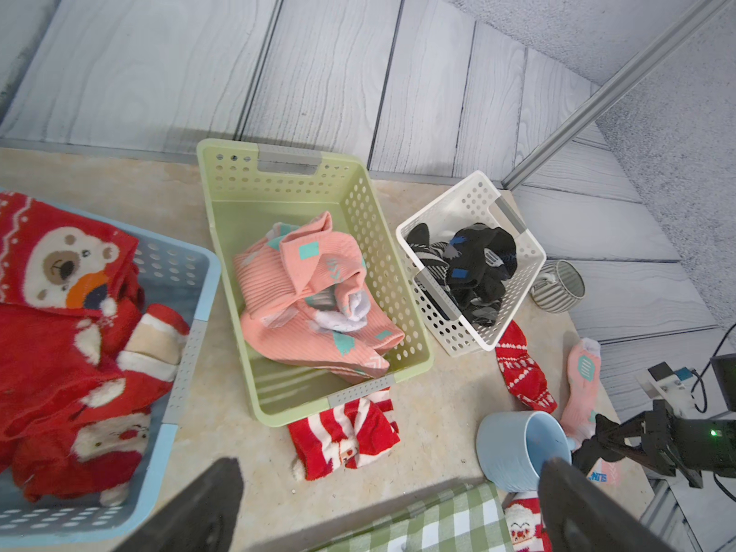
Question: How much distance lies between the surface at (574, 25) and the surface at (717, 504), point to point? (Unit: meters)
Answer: Approximately 0.872 meters.

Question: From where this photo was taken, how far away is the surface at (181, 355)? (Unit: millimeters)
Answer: Approximately 286 millimeters.

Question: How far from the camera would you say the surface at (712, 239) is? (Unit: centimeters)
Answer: Approximately 53.9 centimeters.

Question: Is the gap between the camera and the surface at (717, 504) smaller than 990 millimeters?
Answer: Yes.

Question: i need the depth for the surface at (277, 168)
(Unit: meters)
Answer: Approximately 0.405 meters.

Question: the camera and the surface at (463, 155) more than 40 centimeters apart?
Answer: Yes.

